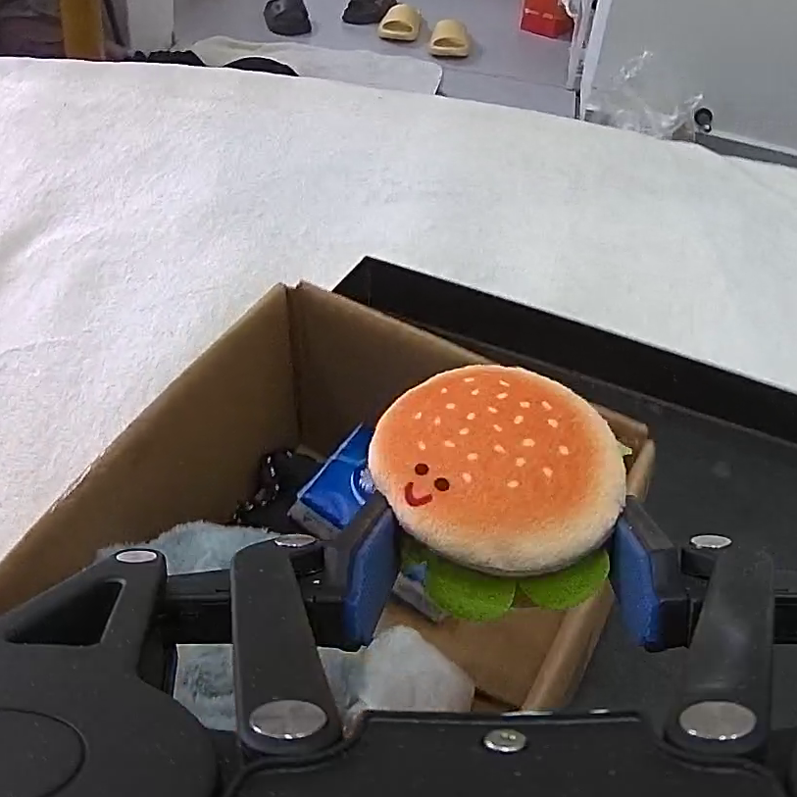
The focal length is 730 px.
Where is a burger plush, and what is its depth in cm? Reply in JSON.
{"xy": [497, 472], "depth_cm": 12.1}
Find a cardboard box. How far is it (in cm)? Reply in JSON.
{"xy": [546, 16], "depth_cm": 187.9}
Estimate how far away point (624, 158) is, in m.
0.573
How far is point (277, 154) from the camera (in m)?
0.515
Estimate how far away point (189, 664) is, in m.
0.171
